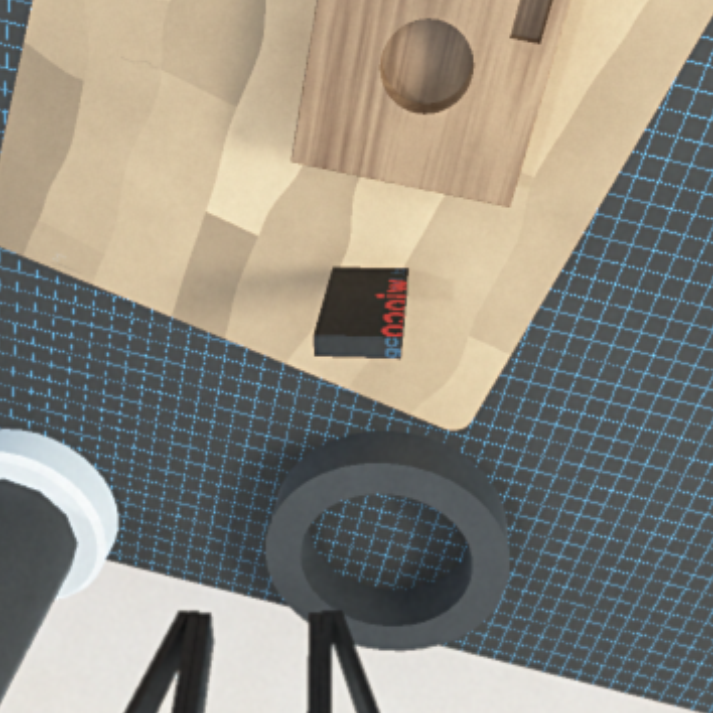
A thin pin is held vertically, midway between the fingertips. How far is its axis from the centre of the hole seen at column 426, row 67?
Approximately 4.6cm
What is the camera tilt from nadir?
Approximately 29°
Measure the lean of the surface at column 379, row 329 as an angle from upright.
Approximately 2°
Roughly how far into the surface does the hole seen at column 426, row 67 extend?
Approximately 1.5cm
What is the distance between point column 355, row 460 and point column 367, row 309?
Approximately 8.2cm
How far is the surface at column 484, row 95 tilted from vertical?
Approximately 90°
